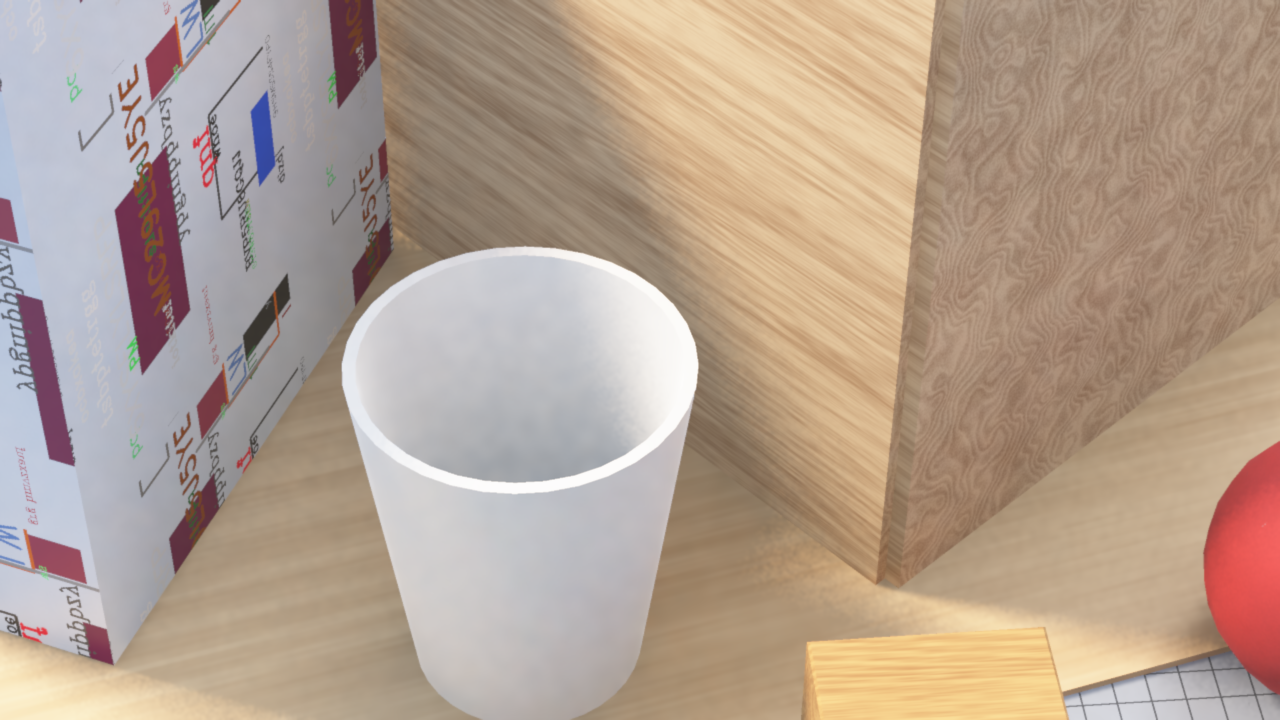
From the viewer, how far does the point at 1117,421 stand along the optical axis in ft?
2.416

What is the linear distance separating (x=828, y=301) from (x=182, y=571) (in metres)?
0.182

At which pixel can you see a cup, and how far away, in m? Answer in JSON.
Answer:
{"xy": [523, 411], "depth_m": 0.668}

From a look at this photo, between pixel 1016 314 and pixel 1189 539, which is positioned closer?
pixel 1016 314

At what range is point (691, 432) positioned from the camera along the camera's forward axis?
72.4cm

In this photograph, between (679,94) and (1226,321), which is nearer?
(679,94)

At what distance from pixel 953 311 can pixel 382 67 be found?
0.199 metres

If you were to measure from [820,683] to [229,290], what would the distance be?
187 millimetres

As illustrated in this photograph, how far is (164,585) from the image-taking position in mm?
688

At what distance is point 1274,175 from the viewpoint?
72.6 centimetres

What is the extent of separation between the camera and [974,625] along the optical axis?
683mm

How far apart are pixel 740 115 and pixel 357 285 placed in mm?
167

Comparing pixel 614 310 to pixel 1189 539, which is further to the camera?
pixel 1189 539

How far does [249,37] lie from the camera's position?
0.653 meters

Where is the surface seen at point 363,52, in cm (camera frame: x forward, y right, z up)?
(72.4, -7.4, 8.2)

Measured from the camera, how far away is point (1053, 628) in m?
0.683

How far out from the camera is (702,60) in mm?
638

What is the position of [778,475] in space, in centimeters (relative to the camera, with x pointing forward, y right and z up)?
(70.2, 3.6, -3.0)
